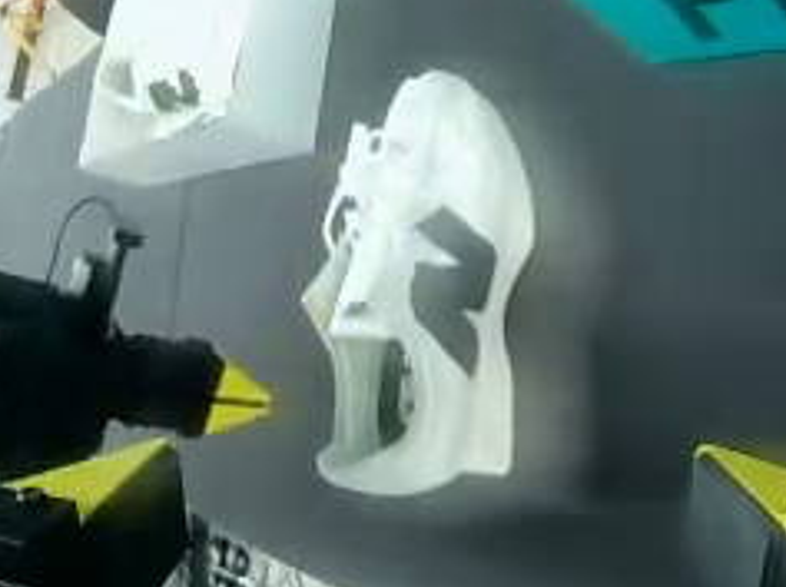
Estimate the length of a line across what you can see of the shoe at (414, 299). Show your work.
Physical size: about 28.3 cm
Endpoints: (396, 495), (437, 73)
Size in pixels = sqrt((437 - 396)^2 + (495 - 73)^2) = 424 px
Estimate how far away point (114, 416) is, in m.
0.292
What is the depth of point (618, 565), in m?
0.374
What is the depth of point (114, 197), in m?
0.956
